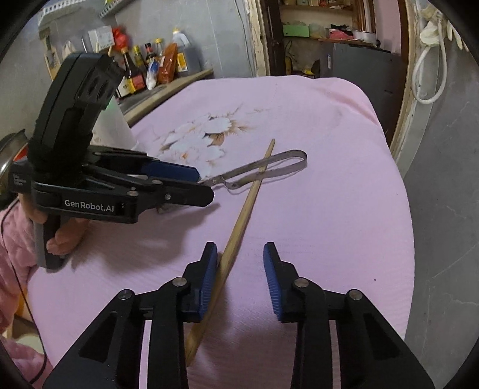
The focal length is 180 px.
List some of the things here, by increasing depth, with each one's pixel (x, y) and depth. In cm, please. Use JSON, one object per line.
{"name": "wooden chopstick", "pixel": [194, 339], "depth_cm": 8.3}
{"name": "white plastic container", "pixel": [188, 62], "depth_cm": 61.5}

